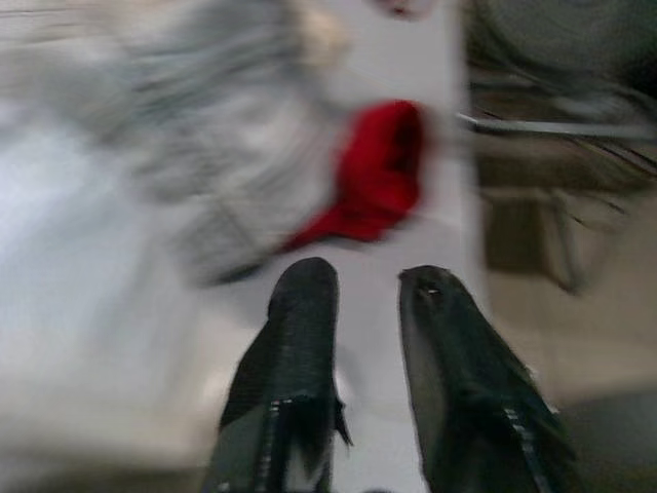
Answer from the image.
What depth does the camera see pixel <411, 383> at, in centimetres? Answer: Estimated at 9 centimetres.
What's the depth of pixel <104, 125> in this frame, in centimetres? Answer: About 17 centimetres.
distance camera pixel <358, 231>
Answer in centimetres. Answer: Pixel <358, 231> sits about 23 centimetres away.
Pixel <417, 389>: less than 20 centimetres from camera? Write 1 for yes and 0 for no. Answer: 1
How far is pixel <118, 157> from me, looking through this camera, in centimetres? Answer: About 17 centimetres.
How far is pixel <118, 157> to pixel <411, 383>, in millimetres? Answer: Estimated: 148 millimetres.
